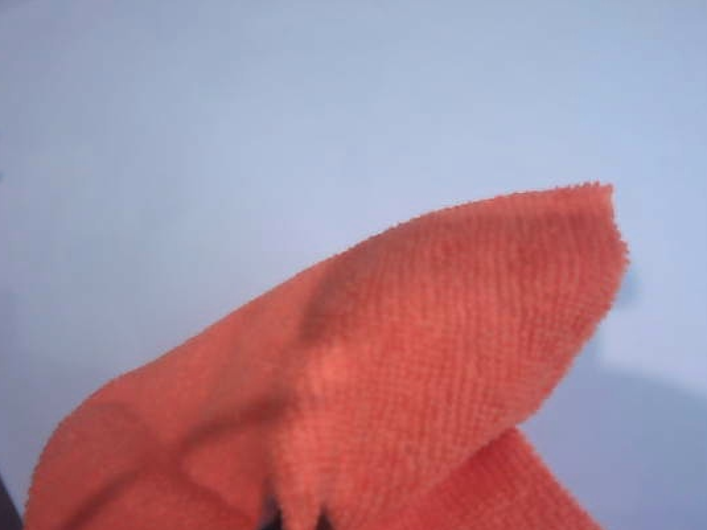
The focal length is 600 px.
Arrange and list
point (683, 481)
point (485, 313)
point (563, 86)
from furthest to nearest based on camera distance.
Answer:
point (563, 86)
point (683, 481)
point (485, 313)

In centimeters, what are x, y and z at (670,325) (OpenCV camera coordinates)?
(12.5, 2.4, 23.8)

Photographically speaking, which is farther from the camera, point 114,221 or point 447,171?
point 114,221

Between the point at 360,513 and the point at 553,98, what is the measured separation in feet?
0.75

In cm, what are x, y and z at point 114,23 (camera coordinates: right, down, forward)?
(-13.7, -13.8, 34.9)

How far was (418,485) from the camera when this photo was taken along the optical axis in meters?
0.10

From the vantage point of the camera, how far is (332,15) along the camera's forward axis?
0.32 m

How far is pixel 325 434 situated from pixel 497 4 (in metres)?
0.26

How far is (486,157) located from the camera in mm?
275

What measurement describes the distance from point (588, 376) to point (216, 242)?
18.0cm

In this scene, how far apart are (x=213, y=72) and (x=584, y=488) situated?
26.7 cm

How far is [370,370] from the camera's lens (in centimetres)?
11.0

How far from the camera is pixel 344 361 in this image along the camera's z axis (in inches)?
4.29

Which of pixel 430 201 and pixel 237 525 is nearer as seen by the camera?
pixel 237 525

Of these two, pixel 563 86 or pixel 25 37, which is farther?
pixel 25 37

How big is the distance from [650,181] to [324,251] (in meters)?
0.14

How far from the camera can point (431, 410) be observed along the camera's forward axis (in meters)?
0.11

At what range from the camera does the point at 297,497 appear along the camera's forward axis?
96 millimetres

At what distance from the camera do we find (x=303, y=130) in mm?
301

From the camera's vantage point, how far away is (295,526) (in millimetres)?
93

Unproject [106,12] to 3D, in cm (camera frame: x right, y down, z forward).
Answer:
(-14.3, -14.6, 35.3)

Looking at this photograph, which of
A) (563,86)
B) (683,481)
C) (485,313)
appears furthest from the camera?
(563,86)

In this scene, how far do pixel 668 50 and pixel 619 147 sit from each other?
0.163 ft
